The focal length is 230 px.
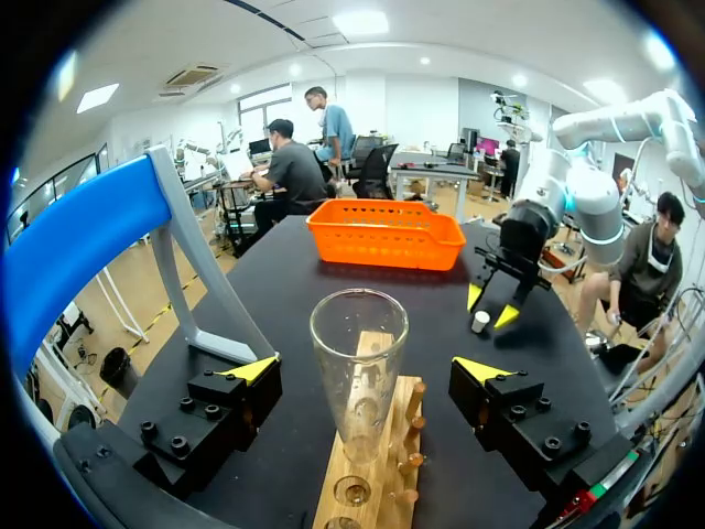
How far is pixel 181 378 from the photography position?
230 millimetres

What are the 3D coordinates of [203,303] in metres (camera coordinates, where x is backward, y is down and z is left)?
(-0.362, 0.052, 0.302)

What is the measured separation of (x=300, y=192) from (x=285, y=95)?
4701mm

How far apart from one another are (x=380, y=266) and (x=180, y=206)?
357mm

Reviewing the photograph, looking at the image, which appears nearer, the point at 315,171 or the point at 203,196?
the point at 315,171

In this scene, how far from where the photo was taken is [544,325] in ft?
0.985

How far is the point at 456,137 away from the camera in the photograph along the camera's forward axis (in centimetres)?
417.7

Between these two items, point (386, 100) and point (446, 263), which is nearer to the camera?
point (446, 263)

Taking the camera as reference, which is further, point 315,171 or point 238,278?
point 315,171

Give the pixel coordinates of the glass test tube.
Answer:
(360, 332)

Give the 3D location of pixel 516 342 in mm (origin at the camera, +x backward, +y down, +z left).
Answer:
(-283, 98, -224)

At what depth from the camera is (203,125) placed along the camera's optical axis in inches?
138.92

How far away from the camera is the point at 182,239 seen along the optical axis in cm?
16.2

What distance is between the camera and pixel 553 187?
0.273 m

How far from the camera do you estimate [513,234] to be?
270 millimetres

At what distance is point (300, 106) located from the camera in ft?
13.769

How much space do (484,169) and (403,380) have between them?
14.584ft

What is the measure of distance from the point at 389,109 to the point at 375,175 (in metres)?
3.758
